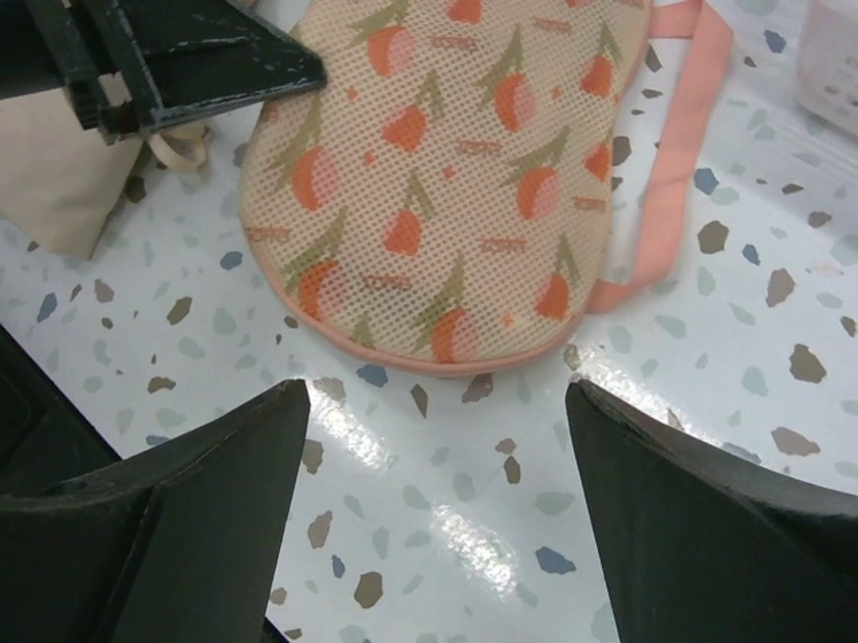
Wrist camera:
With 300 millimetres more along my pointing direction, would I still be short of the pink strap near (x=704, y=73)? Reply YES or NO.
NO
nearest to the jaws — the white basket near (x=826, y=93) or the bag near (x=424, y=201)? Reply in plain English.
The bag is the nearer one.
How much left-right adjustment before the fingers are lined up with the pink strap near (x=704, y=73), in mm? Reply in plain English.
For the pink strap near (x=704, y=73): 149 millimetres to the right.
